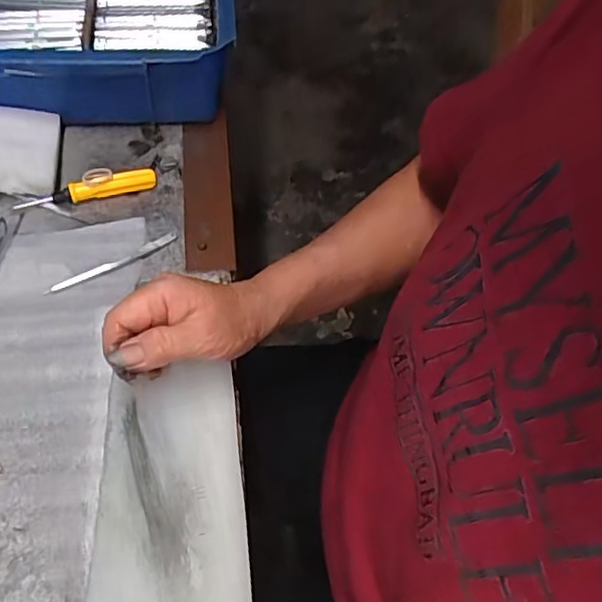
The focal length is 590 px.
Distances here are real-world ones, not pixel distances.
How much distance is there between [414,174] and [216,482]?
244mm

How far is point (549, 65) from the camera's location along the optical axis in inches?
10.48

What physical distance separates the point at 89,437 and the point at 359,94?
4.171 ft

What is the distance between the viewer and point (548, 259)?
24.2cm

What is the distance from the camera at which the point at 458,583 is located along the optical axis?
25.5 centimetres

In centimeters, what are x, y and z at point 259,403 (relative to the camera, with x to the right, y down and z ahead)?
(-3.8, 9.1, 52.2)

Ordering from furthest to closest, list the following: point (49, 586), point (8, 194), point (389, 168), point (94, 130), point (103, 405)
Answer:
1. point (389, 168)
2. point (94, 130)
3. point (8, 194)
4. point (103, 405)
5. point (49, 586)

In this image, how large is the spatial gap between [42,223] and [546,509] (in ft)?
1.28

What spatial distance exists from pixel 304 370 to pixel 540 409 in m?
0.32

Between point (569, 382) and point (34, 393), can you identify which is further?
point (34, 393)

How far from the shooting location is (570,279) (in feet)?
0.76

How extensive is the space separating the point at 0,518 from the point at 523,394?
29.7 cm

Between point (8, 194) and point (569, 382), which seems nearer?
point (569, 382)

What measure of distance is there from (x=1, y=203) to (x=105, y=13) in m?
0.17

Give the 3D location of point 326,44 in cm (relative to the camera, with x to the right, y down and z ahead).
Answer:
(5.4, -60.2, 144.7)

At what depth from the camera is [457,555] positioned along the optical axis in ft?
0.84

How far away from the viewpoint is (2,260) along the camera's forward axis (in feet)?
1.39

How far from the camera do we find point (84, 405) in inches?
14.51

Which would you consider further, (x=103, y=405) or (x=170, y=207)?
(x=170, y=207)

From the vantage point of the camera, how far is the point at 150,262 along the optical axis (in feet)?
1.45

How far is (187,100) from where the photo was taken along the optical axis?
48.4cm

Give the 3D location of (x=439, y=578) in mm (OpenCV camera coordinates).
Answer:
(62, 125, 268)

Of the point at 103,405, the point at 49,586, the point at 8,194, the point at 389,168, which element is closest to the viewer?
the point at 49,586
